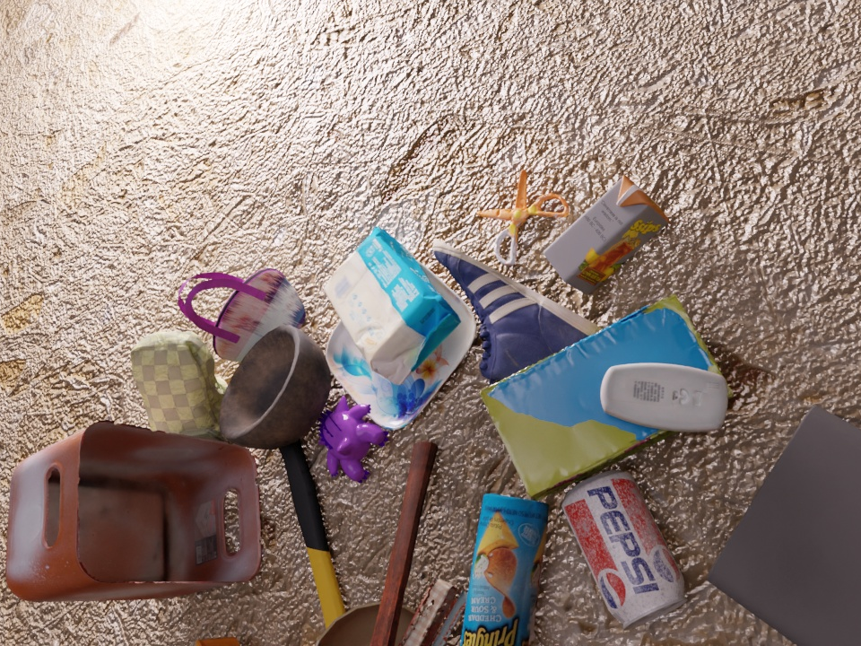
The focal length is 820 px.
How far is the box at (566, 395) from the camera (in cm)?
81.6
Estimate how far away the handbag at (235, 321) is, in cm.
107.9
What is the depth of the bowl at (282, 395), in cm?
104.6
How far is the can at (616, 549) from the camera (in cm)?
80.2
